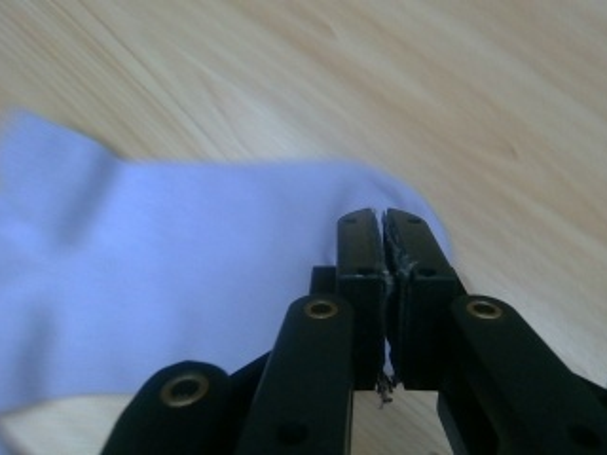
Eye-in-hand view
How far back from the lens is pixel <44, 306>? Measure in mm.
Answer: 141
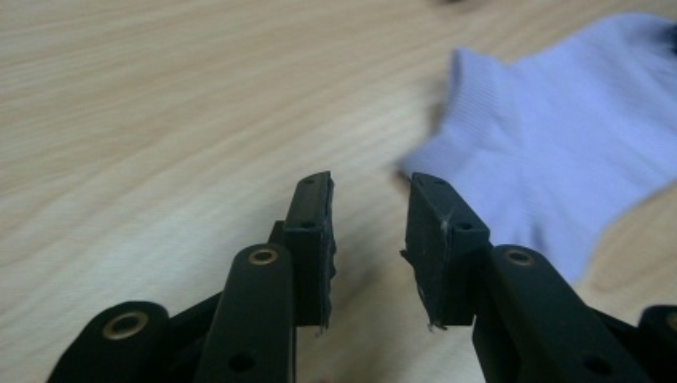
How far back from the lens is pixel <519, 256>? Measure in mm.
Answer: 69
